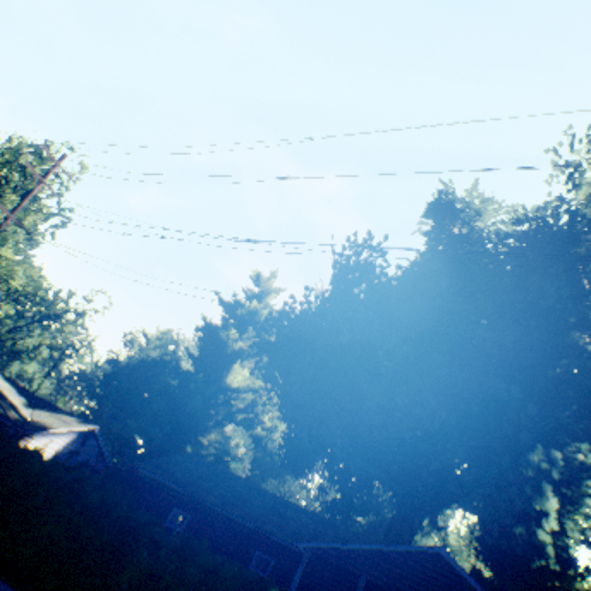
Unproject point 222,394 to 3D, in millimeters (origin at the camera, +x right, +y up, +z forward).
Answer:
(-5999, -8133, 47559)

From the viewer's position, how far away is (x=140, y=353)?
238ft

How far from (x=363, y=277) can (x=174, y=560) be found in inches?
604

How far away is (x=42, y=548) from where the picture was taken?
17.8 meters

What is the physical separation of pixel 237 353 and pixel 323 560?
22.1 meters

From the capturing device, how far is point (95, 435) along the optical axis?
133ft

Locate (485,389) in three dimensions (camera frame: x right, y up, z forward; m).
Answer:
(8.99, -4.35, 26.09)

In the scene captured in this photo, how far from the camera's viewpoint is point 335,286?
30.0 metres

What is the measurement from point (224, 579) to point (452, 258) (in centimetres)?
2484

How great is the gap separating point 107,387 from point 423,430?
48.2 metres

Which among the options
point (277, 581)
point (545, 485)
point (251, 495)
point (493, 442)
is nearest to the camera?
point (545, 485)

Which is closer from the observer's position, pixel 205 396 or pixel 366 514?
pixel 205 396

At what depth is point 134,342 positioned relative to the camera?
71.2 meters

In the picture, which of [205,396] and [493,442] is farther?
[205,396]

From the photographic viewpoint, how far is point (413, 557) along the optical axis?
2377 centimetres

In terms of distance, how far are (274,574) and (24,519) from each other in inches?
604

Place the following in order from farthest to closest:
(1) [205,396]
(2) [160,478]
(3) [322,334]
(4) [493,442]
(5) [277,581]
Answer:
(1) [205,396], (3) [322,334], (2) [160,478], (5) [277,581], (4) [493,442]

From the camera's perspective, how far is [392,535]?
118ft

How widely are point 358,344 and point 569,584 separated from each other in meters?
20.0

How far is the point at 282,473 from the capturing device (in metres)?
79.2

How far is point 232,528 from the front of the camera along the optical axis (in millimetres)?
30005

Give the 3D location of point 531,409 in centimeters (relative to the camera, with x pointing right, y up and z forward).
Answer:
(1041, -495, 2430)

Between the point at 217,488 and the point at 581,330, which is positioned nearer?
the point at 581,330
